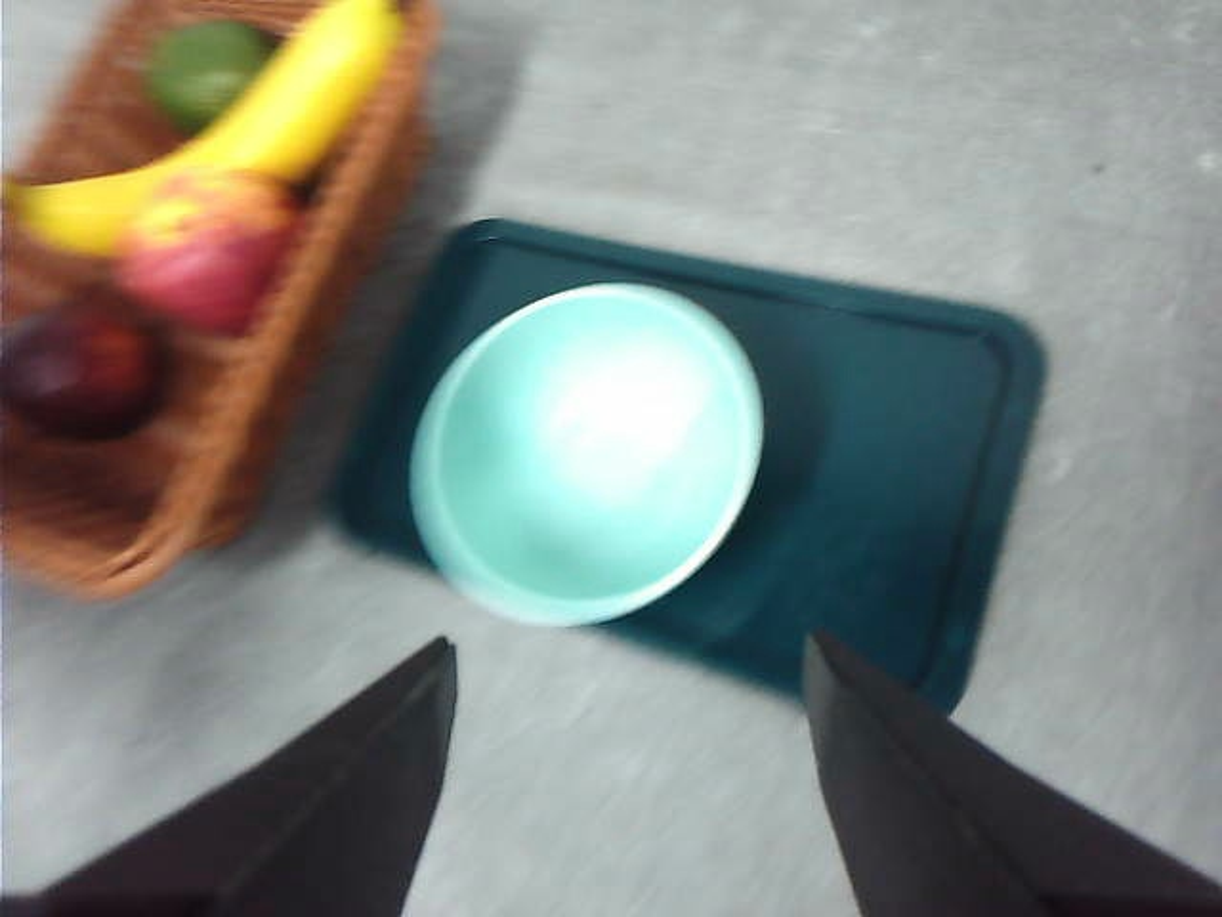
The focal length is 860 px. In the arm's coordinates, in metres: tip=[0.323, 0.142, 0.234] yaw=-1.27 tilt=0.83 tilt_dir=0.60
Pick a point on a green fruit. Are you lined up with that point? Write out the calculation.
Green fruit: at (207, 62)
Where the gripper would land, going straight down: (801, 765)
Error right in the picture ≈ -0.252 m
Error up in the picture ≈ 0.319 m
Picture right, in the arm's axes = (cos(yaw), sin(yaw)) = (cos(-1.27), sin(-1.27)) = (0.296, -0.955)
Picture up, in the arm's axes = (-sin(yaw), cos(yaw)) = (0.955, 0.296)
Move = error right * picture right + error up * picture up = -0.252 * (0.296, -0.955) + 0.319 * (0.955, 0.296) = (0.230, 0.335) m
Goal = tip + move = (0.323, 0.142) + (0.230, 0.335) = (0.553, 0.477) m
Length of the move = sqrt(0.230^2 + 0.335^2) = 0.406 m
Lined up (within 0.02 m)? 0.406 >= 0.02, so no
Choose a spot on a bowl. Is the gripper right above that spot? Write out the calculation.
Bowl: at (585, 451)
Where the gripper would land, going straight down: (801, 765)
Error right in the picture ≈ -0.078 m
Error up in the picture ≈ 0.123 m
Picture right, in the arm's axes = (cos(yaw), sin(yaw)) = (cos(-1.27), sin(-1.27)) = (0.296, -0.955)
Picture up, in the arm's axes = (-sin(yaw), cos(yaw)) = (0.955, 0.296)
Move = error right * picture right + error up * picture up = -0.078 * (0.296, -0.955) + 0.123 * (0.955, 0.296) = (0.094, 0.111) m
Goal = tip + move = (0.323, 0.142) + (0.094, 0.111) = (0.417, 0.253) m
Length of the move = sqrt(0.094^2 + 0.111^2) = 0.145 m
Lined up (within 0.02 m)? 0.145 >= 0.02, so no
